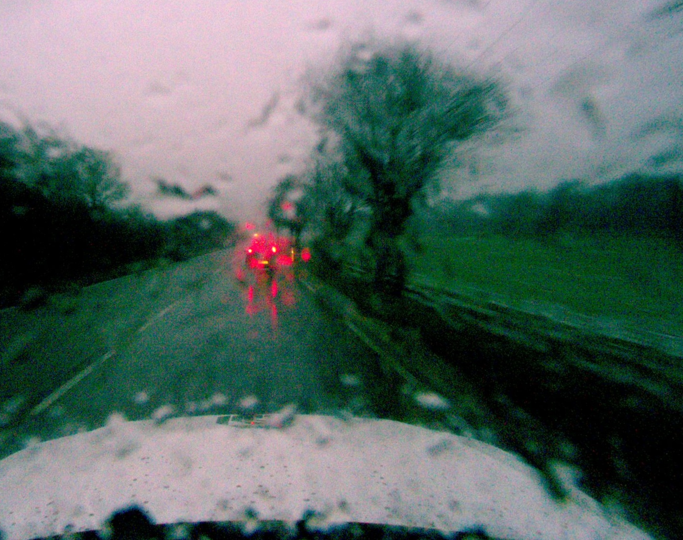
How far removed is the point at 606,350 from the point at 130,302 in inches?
561

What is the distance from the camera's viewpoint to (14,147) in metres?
18.2

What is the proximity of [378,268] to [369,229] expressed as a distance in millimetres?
1920

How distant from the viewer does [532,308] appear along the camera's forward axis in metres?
25.3

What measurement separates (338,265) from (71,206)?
64.6 ft

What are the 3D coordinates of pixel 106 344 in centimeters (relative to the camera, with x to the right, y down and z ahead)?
(-348, 111, 645)

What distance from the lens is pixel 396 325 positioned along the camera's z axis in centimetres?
897

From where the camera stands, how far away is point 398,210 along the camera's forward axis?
20982 millimetres

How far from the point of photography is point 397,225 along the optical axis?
827 inches

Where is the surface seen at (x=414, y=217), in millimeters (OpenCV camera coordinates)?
(2898, -2219, 20422)

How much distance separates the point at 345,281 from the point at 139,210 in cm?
6009

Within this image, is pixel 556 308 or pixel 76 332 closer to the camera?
pixel 76 332

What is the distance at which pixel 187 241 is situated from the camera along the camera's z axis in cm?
5687

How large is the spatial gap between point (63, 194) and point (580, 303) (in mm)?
30669

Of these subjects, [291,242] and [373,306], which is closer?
[373,306]

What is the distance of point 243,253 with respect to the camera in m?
20.9

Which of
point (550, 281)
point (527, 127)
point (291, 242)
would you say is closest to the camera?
point (527, 127)

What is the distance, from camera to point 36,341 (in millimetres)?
6488

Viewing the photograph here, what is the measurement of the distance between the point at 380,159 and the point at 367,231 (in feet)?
13.8

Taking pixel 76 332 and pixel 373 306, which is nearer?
pixel 76 332

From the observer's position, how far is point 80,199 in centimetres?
2857

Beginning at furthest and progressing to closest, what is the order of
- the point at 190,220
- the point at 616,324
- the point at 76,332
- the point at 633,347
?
the point at 190,220
the point at 616,324
the point at 633,347
the point at 76,332

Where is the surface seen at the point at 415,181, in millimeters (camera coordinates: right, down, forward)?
(2921, -3689, 20154)
